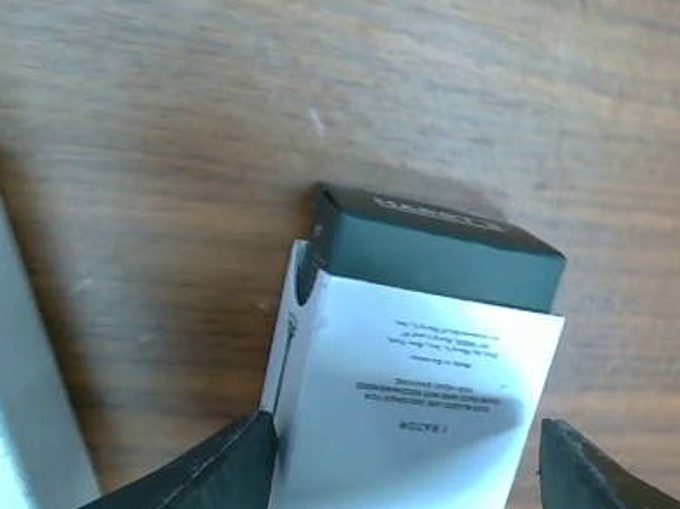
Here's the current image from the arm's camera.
How far away is the white carton near (402, 395) from the hand's fingertips? Use m. Number only. -> 0.008
